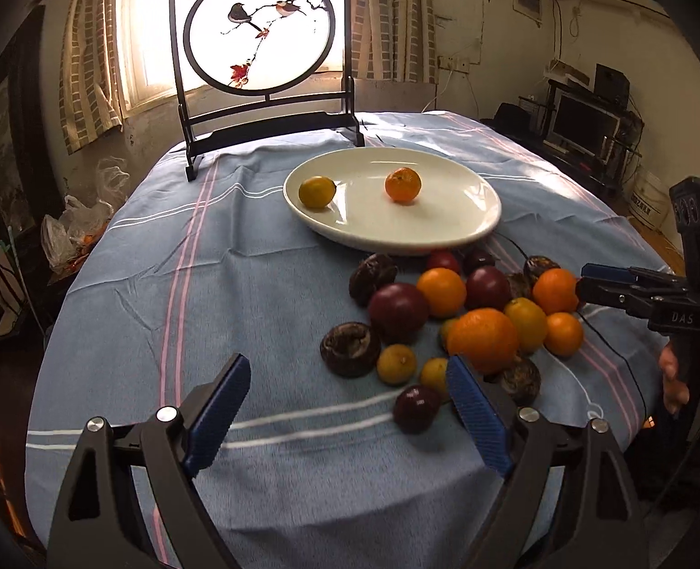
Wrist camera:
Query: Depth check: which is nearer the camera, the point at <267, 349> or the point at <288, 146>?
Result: The point at <267, 349>
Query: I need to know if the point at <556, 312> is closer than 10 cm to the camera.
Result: No
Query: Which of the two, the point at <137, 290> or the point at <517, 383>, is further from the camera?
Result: The point at <137, 290>
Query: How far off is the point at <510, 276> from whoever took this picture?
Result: 21.2 cm
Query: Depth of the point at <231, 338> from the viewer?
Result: 19.4 cm
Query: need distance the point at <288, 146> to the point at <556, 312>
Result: 53.8 cm
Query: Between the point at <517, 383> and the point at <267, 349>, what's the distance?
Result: 17.0 cm
